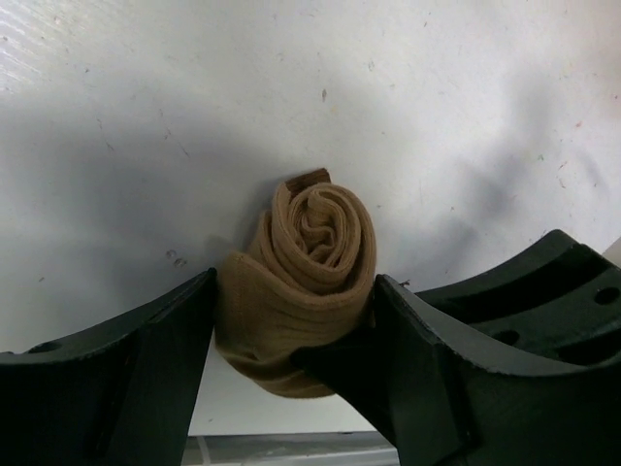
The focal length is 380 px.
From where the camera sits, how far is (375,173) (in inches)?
6.88

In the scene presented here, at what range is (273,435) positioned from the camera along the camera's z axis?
212mm

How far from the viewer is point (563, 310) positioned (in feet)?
0.412

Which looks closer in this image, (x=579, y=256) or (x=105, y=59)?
(x=105, y=59)

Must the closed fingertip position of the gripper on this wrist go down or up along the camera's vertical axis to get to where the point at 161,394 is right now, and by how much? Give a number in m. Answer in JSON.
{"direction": "down", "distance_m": 0.023}

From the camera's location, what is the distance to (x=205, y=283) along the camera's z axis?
133 mm

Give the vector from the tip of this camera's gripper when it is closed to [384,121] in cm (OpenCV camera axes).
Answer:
(3.9, -6.7, 1.7)

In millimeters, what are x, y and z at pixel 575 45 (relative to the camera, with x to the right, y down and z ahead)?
(152, -108, 214)

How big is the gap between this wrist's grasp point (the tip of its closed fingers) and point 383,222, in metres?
0.064

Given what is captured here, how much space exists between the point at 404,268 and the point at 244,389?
10.6 cm

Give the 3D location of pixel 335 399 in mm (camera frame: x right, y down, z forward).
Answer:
(16, 99, 228)

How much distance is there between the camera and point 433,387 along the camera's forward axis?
0.079m

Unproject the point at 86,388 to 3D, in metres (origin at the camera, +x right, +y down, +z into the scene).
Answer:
(-0.038, 0.026, 0.064)

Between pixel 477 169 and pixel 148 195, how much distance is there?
0.173 metres

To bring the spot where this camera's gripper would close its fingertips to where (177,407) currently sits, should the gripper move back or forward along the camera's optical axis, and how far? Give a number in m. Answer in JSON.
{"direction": "back", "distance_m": 0.042}

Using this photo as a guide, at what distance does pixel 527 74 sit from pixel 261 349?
0.647ft

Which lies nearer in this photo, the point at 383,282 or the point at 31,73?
the point at 31,73

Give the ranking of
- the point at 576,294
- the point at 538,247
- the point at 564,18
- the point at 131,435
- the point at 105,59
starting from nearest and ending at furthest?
the point at 131,435, the point at 105,59, the point at 576,294, the point at 538,247, the point at 564,18

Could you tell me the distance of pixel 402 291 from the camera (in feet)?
0.401

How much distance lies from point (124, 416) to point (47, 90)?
0.088 meters

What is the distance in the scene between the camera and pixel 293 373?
14.2 centimetres

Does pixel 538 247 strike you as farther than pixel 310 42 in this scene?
Yes

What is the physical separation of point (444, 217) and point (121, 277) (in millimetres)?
165

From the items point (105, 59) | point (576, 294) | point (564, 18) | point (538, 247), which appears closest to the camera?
point (105, 59)

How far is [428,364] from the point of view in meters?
0.082

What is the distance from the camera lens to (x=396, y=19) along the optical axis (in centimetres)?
15.0

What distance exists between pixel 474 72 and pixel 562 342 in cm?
13.0
